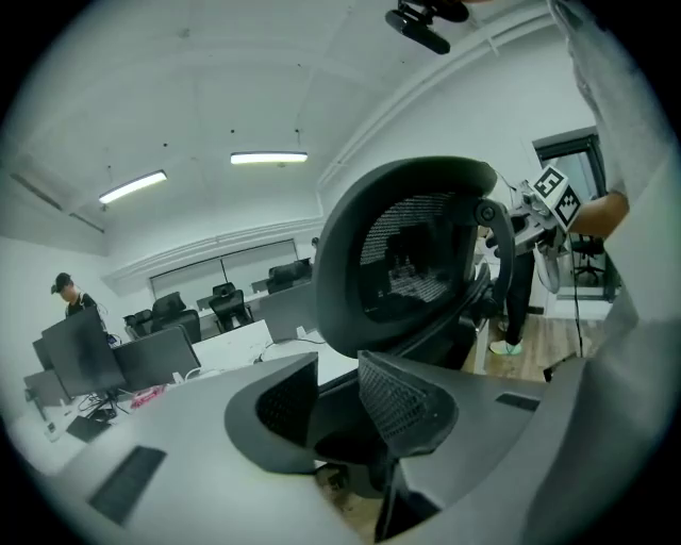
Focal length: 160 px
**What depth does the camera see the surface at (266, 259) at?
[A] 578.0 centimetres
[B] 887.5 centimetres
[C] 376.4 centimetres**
[C]

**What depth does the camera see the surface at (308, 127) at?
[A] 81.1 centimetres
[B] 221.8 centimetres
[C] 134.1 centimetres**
[B]

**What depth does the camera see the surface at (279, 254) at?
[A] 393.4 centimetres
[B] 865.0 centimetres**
[A]

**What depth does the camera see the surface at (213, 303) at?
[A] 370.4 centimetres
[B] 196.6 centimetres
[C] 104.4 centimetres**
[B]

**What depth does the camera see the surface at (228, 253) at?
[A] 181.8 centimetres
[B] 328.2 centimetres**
[B]

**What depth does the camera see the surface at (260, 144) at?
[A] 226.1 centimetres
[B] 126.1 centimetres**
[A]

